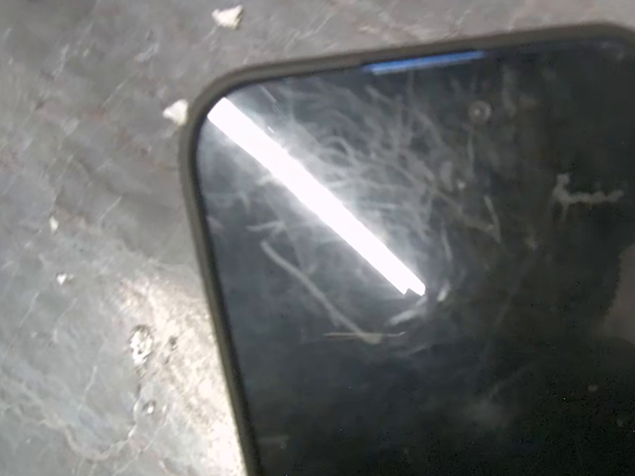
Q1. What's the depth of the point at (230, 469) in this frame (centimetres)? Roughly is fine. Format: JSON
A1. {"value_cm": 19}

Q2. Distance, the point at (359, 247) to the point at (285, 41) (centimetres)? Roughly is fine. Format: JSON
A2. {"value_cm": 16}

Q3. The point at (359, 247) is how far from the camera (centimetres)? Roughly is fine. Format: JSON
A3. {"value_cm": 8}

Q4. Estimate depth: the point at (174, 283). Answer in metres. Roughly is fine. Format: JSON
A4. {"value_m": 0.21}

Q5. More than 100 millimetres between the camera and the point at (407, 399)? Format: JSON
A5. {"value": false}

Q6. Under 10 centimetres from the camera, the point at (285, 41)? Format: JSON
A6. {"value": false}

